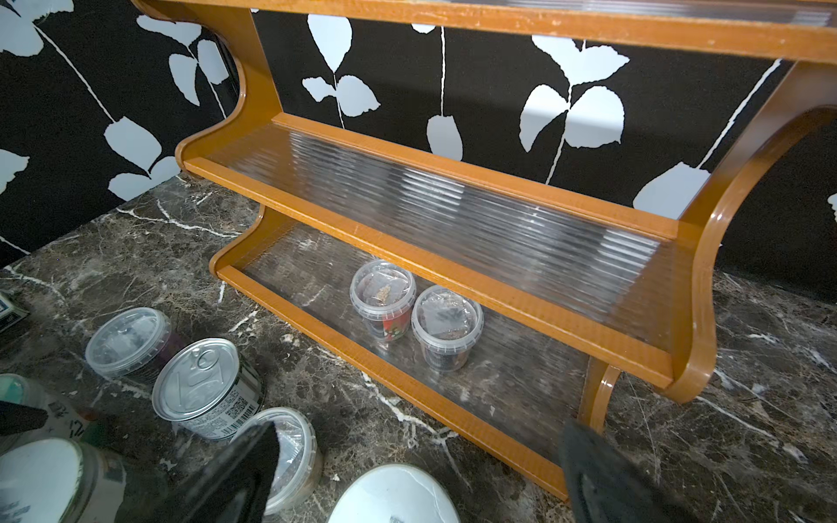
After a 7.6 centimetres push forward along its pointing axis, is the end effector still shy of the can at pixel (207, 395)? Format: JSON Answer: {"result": true}
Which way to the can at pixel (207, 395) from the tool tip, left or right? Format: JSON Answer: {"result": "left"}
